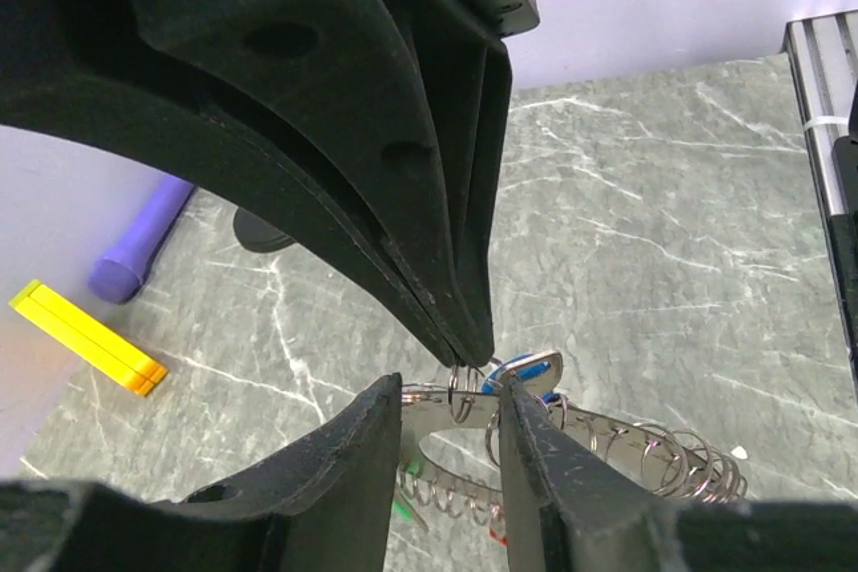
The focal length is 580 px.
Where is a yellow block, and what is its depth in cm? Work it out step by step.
Location: (91, 339)
Opposite edges: (20, 291), (156, 385)
Apparent size = √((156 - 20)² + (385 - 291)²) = 165 px
Physical size ≈ 14.9 cm
Distance = focal length · physical size / apparent size = 580 · 14.9 / 165 = 52.4 cm
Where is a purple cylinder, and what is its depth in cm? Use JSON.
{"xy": [137, 246], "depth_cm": 64.4}
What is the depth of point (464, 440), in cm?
42.8
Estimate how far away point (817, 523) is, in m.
0.033
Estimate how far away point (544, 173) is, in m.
0.569
